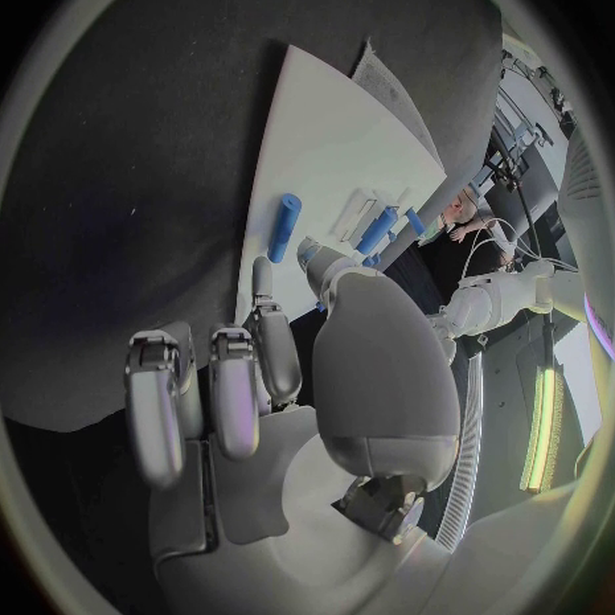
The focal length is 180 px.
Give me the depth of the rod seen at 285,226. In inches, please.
Roughly 4.7 in from the viewpoint.

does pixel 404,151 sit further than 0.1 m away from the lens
Yes

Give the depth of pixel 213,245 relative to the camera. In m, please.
I'd say 0.119 m.

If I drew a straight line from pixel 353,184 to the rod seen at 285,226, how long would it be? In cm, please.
It comes to 8.0 cm.

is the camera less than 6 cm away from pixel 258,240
No

